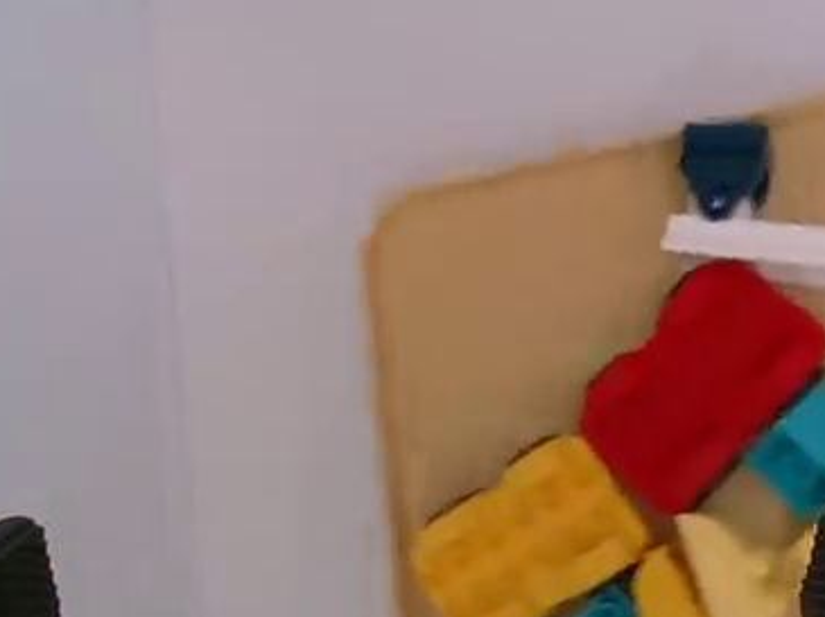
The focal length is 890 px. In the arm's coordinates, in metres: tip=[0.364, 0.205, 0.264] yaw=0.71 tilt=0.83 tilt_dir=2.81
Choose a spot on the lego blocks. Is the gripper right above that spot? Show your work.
Lego blocks: pixel (532, 545)
Going straight down, the gripper lands at: (783, 480)
Offset right in the image ≈ -0.097 m
Offset up in the image ≈ -0.026 m
Image right, in the arm's axes = (cos(yaw), sin(yaw)) = (cos(0.71), sin(0.71)) = (0.758, 0.652)
Image up, in the arm's axes = (-sin(yaw), cos(yaw)) = (-0.652, 0.758)
Move = offset right * image right + offset up * image up = -0.097 * (0.758, 0.652) + (-0.026) * (-0.652, 0.758) = (-0.057, -0.083) m
Goal = tip + move = (0.364, 0.205) + (-0.057, -0.083) = (0.307, 0.122) m
Length of the move = sqrt((-0.057)^2 + (-0.083)^2) = 0.101 m
Lined up (within 0.02 m)? 0.101 >= 0.02, so no
